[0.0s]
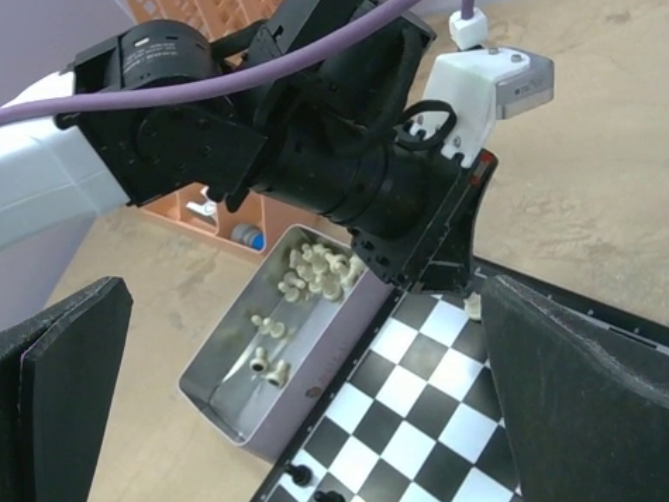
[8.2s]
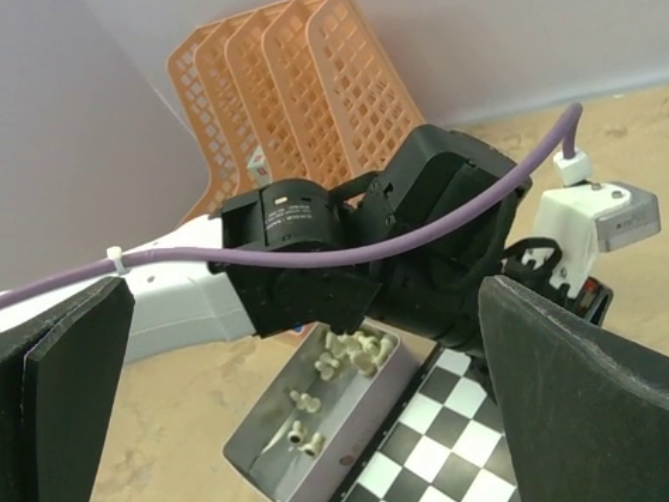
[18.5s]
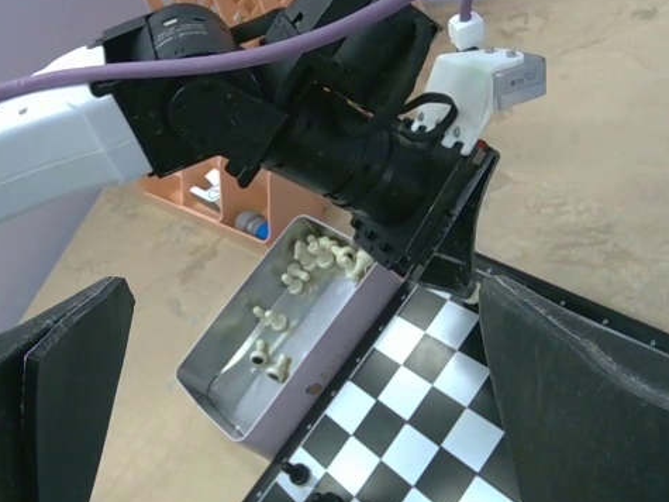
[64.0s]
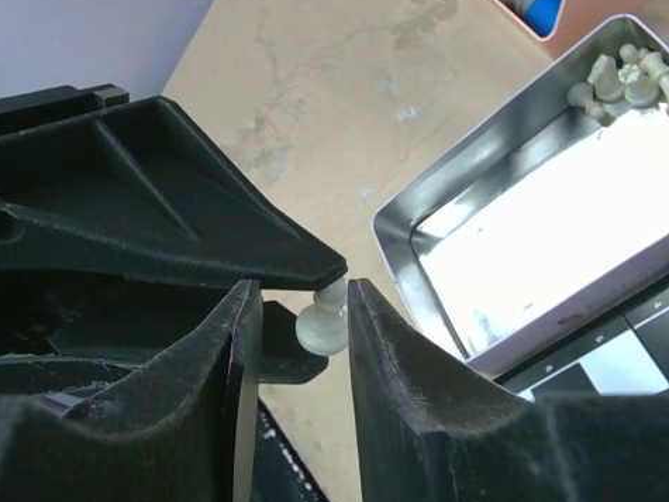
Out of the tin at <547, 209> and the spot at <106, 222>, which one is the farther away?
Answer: tin at <547, 209>
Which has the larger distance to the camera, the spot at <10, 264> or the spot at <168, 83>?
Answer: spot at <168, 83>
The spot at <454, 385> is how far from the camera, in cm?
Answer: 8.3
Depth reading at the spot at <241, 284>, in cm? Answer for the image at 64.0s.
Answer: 13.5
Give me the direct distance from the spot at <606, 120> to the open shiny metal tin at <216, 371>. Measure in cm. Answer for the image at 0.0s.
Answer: 41.7
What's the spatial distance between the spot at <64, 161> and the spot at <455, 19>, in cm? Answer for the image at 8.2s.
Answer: 62.2
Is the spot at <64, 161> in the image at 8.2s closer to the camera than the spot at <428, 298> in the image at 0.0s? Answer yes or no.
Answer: no
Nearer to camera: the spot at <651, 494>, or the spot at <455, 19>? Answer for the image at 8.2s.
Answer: spot at <651, 494>
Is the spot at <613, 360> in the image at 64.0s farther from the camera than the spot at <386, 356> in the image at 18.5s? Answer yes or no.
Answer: no
